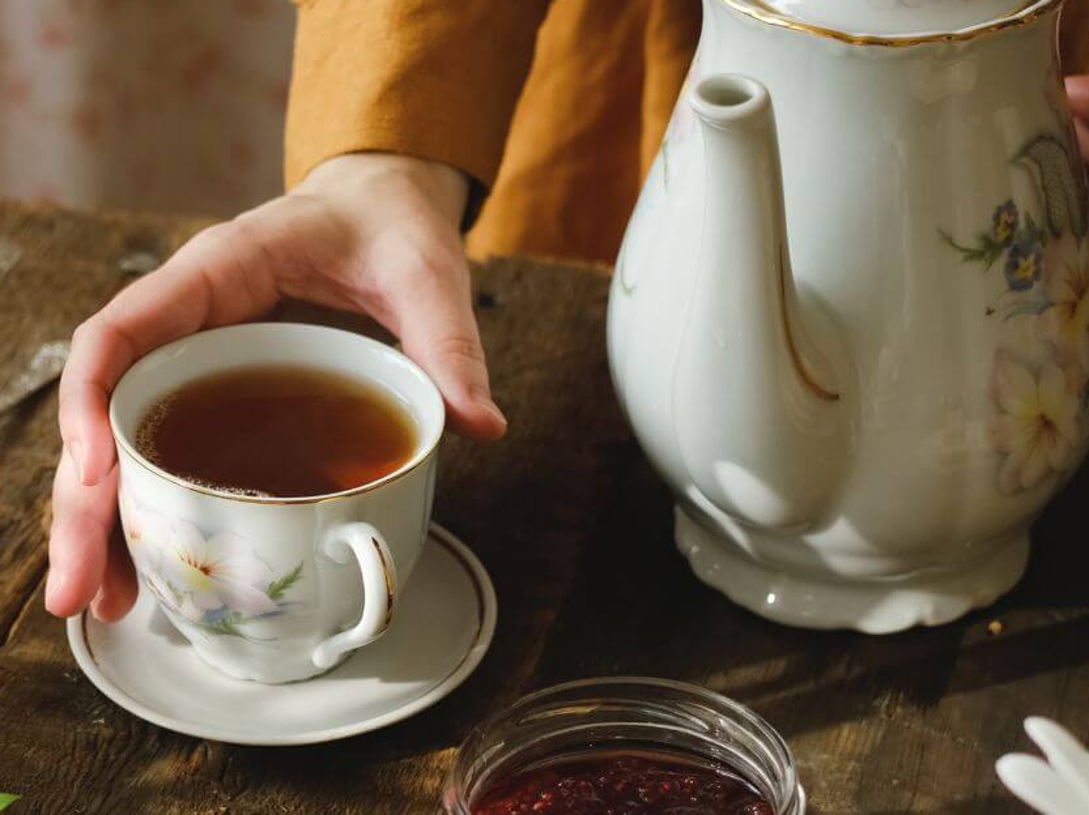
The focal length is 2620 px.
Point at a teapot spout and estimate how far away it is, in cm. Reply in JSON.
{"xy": [753, 335], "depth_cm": 65.4}
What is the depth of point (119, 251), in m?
0.917
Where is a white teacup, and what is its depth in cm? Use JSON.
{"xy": [276, 546], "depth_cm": 66.2}
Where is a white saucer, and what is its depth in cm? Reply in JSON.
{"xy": [307, 704], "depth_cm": 69.2}
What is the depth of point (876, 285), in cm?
65.8
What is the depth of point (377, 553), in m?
0.658
